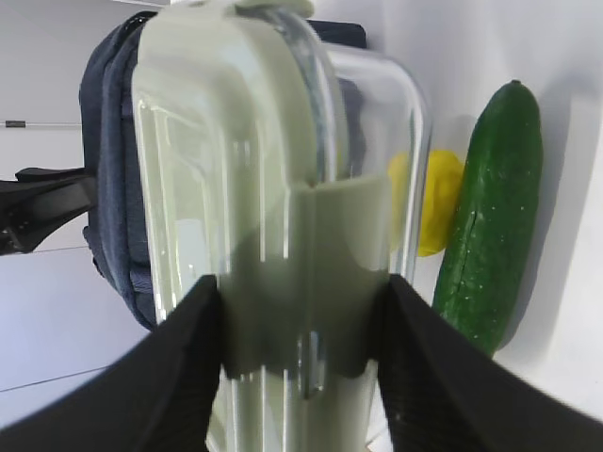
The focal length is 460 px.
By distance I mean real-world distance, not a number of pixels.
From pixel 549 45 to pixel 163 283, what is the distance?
0.713ft

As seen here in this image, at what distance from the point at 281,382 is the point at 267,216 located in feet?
0.123

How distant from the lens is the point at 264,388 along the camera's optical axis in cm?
10.5

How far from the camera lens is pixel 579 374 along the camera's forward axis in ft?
0.774

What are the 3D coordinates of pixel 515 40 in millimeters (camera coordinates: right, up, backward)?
(114, 91, -252)

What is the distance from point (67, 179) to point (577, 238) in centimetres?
34.1

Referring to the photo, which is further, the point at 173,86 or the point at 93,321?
the point at 93,321

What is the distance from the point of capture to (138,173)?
0.928 feet

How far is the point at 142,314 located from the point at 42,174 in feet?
0.470

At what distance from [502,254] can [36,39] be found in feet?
4.816

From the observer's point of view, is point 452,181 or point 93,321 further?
point 93,321

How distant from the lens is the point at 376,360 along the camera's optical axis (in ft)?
0.361

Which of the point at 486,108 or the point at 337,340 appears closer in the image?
the point at 337,340

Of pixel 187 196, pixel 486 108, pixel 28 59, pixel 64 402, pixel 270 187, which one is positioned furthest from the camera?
pixel 28 59

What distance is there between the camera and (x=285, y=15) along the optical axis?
0.092 m

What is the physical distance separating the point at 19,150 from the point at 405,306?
148.7cm

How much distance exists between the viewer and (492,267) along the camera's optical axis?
236mm

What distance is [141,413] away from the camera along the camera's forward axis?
0.208ft

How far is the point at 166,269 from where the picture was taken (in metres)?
0.156

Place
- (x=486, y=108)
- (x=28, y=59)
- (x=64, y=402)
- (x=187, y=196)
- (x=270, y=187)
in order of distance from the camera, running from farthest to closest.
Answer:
(x=28, y=59) → (x=486, y=108) → (x=187, y=196) → (x=270, y=187) → (x=64, y=402)

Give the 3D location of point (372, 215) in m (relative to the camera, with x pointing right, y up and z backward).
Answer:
(0.014, -0.001, -0.092)

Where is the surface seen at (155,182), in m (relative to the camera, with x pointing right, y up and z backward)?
(-0.047, 0.008, -0.147)

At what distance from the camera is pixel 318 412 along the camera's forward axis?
0.102 metres
